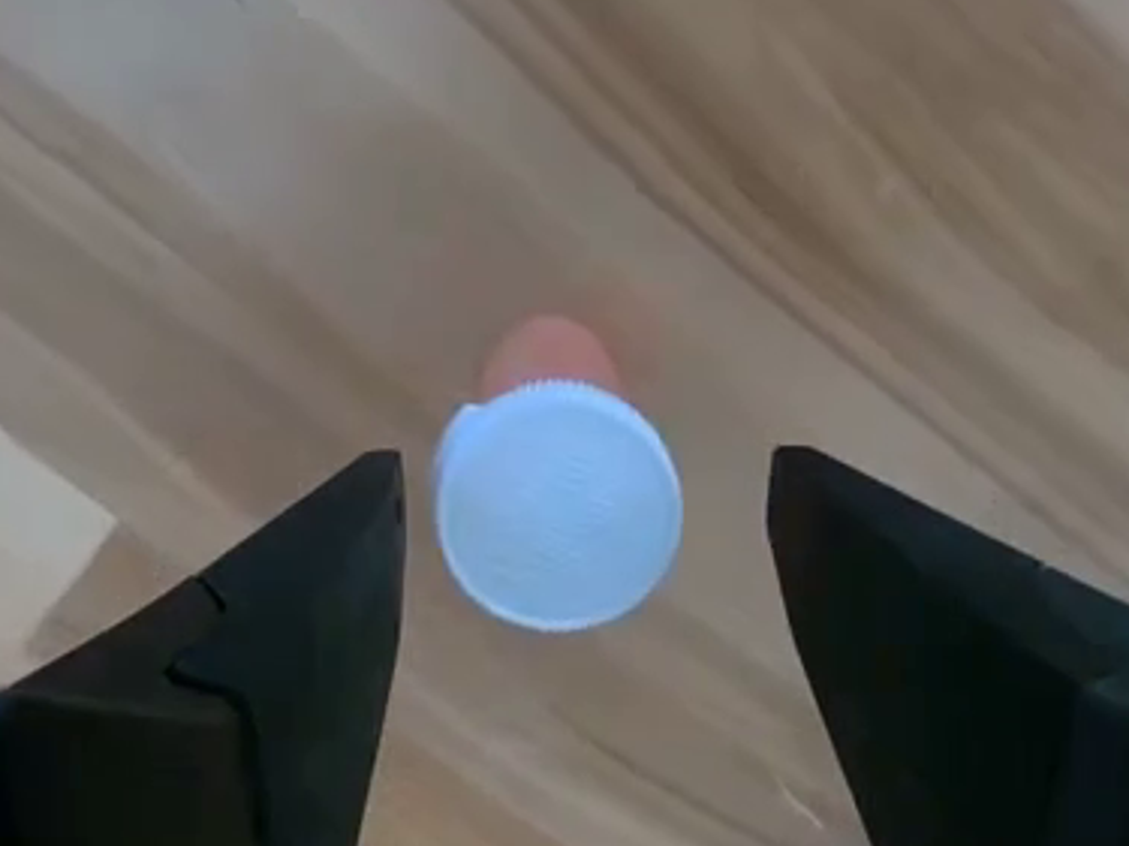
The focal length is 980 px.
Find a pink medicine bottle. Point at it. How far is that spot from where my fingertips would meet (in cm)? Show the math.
Where the fingertips would meet: pixel (604, 488), depth ≈ 10.9 cm
Pink medicine bottle: pixel (552, 495), depth ≈ 10.2 cm
Ahead = object depth - fingertip depth = 10.2 - 10.9 = -0.7 cm
Right of the fingertips ≈ -0.6 cm
Down from the fingertips ≈ 0.0 cm
Distance = sqrt(ahead^2 + right^2 + down^2) = sqrt((-0.7)^2 + (-0.6)^2 + 0.0^2) = 0.9 cm
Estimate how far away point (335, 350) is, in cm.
16.4
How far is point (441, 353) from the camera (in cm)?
16.4
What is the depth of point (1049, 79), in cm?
15.4
